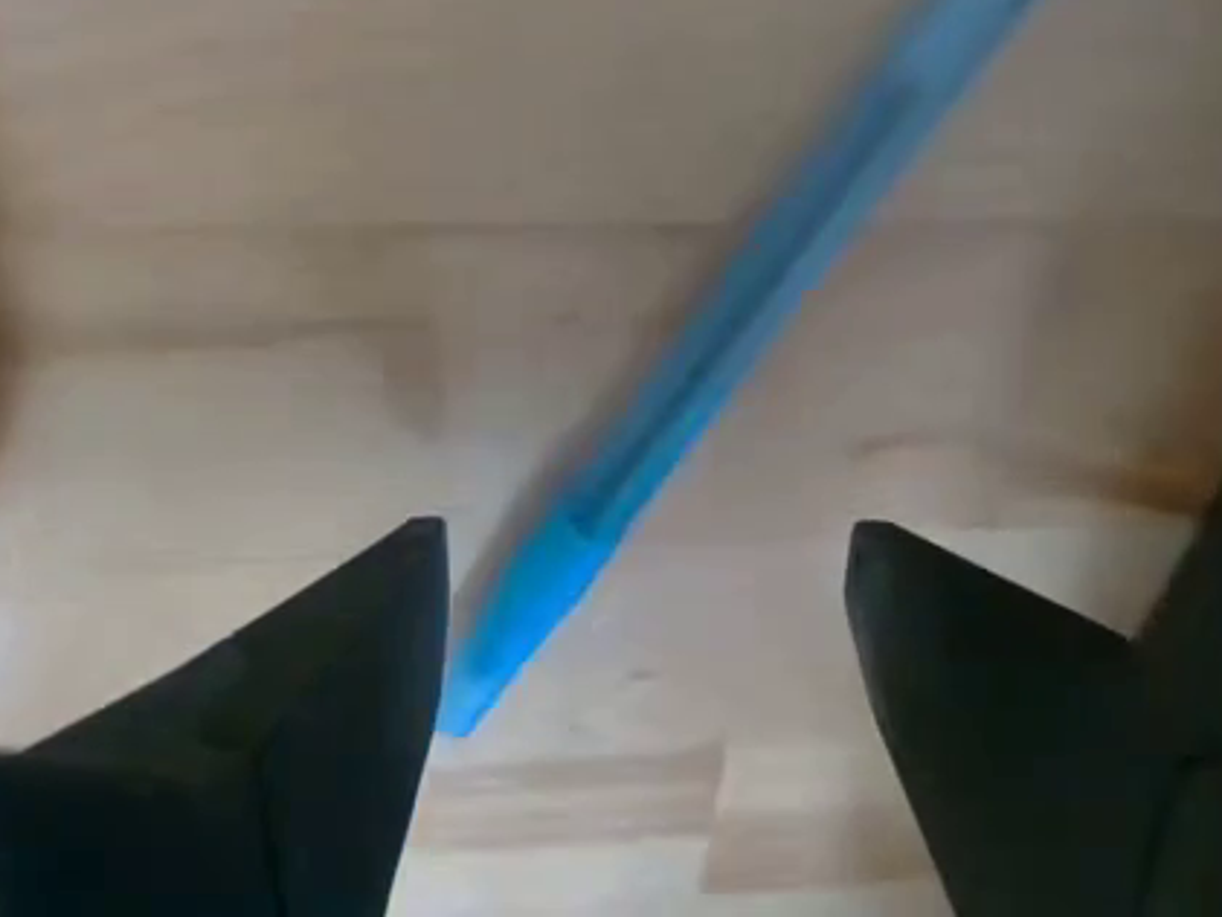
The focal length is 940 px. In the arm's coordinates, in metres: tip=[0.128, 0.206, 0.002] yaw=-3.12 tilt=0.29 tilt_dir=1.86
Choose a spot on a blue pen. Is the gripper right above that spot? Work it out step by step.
Blue pen: pixel (642, 433)
Spot straight below the gripper: (643, 492)
Error right in the image ~ 0.000 m
Error up in the image ~ 0.009 m
Image right, in the arm's axes = (cos(yaw), sin(yaw)) = (cos(-3.12), sin(-3.12)) = (-1.000, -0.022)
Image up, in the arm's axes = (-sin(yaw), cos(yaw)) = (0.022, -1.000)
Move = error right * image right + error up * image up = 0.000 * (-1.000, -0.022) + 0.009 * (0.022, -1.000) = (0.000, -0.009) m
Target = tip + move = (0.128, 0.206) + (0.000, -0.009) = (0.128, 0.197) m
Distance to move = sqrt(0.000**2 + (-0.009)**2) = 0.009 m
Lined up (within 0.02 m)? 0.009 < 0.02, so yes
